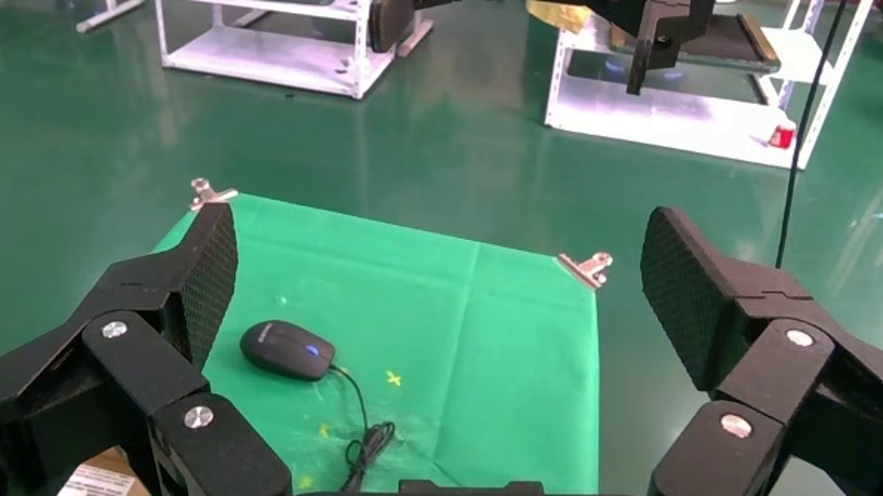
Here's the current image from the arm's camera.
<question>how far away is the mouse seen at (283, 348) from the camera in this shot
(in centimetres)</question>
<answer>68.3 centimetres</answer>
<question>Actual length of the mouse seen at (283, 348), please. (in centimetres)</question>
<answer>9.9 centimetres</answer>
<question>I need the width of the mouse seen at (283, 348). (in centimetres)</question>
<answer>5.2 centimetres</answer>
